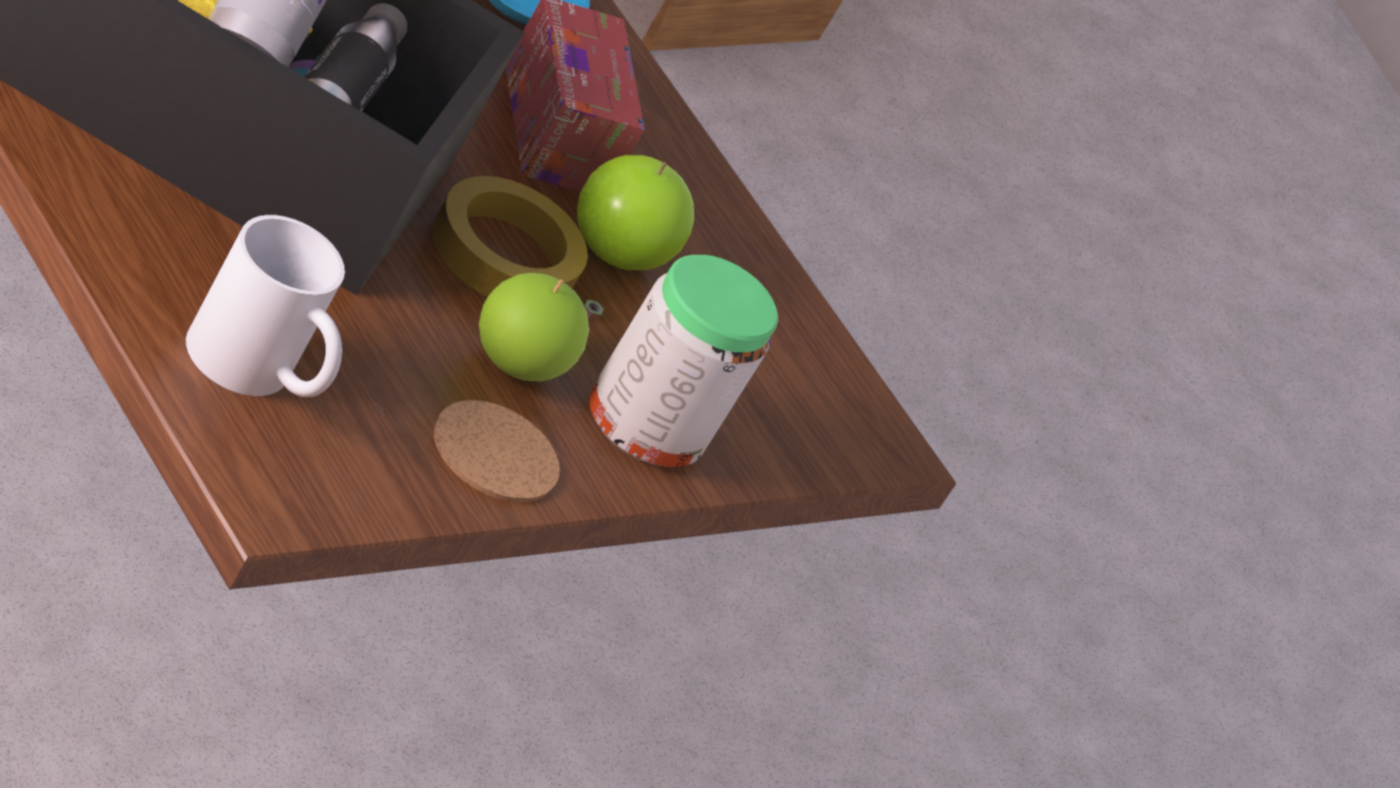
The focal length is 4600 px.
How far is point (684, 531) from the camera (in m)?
3.084
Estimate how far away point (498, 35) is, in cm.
315.0
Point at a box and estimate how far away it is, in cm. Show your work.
Location: (572, 94)
Endpoints: (511, 103), (635, 84)
Span in the image = √((635 − 511)² + (103 − 84)²) = 125 px
True span ≈ 9.3 cm
Distance from the camera = focal length × true span / span in the image = 4600 × 9.3 / 125 = 342.2 cm
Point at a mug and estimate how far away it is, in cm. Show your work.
Location: (269, 310)
Endpoints: (241, 392), (323, 236)
Span in the image = √((323 − 241)² + (392 − 236)²) = 176 px
True span ≈ 11.3 cm
Distance from the camera = focal length × true span / span in the image = 4600 × 11.3 / 176 = 295.3 cm
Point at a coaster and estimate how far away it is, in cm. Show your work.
Location: (496, 451)
Endpoints: (438, 419), (555, 484)
Span in the image = √((555 − 438)² + (484 − 419)²) = 134 px
True span ≈ 8.8 cm
Distance from the camera = focal length × true span / span in the image = 4600 × 8.8 / 134 = 302.1 cm
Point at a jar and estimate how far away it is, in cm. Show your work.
Location: (684, 361)
Endpoints: (626, 452), (741, 269)
Span in the image = √((741 − 626)² + (452 − 269)²) = 216 px
True span ≈ 14.4 cm
Distance from the camera = focal length × true span / span in the image = 4600 × 14.4 / 216 = 306.7 cm
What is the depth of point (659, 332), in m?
3.026
